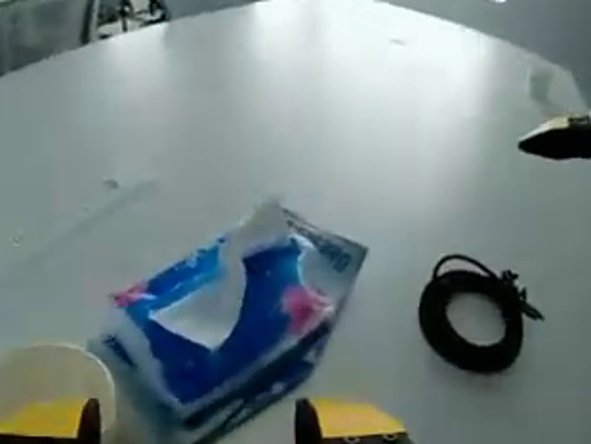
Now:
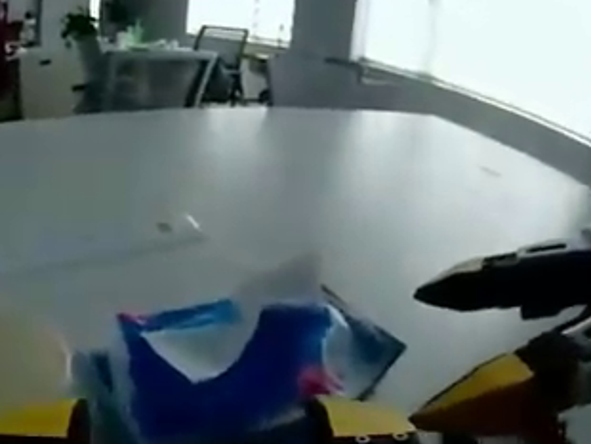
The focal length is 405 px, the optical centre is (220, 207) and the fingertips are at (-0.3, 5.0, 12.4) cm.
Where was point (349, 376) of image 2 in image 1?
[327, 289]
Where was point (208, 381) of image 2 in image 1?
[223, 343]
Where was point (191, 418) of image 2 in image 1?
[214, 374]
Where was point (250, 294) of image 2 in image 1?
[229, 246]
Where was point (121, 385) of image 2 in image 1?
[144, 363]
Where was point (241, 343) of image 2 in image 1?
[238, 299]
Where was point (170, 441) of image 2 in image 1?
[201, 398]
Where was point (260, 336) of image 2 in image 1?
[250, 284]
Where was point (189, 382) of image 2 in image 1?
[208, 349]
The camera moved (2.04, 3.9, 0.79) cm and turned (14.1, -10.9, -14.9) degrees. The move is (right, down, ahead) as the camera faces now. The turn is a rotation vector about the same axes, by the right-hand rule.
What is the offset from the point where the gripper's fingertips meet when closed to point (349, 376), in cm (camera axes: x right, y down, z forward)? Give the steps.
Match in image 1: (327, 289)
Lens distortion: too large to triangulate
Depth: about 24.5 cm
Right of the camera: about 8.7 cm
Down from the camera: about 11.3 cm
From the fingertips = (right, down, depth) - fingertips = (8.7, 11.3, 24.5) - (-0.3, 5.0, 12.4) = (9.0, 6.3, 12.1) cm
Would the fingertips close on that exact spot? no
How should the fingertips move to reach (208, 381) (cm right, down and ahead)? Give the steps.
Match in image 1: (223, 343)
Lens distortion: too large to triangulate
Depth: about 19.8 cm
Right of the camera: about -0.6 cm
Down from the camera: about 9.1 cm
From the fingertips = (right, down, depth) - fingertips = (-0.6, 9.1, 19.8) - (-0.3, 5.0, 12.4) = (-0.3, 4.1, 7.4) cm
Would the fingertips close on that exact spot? no
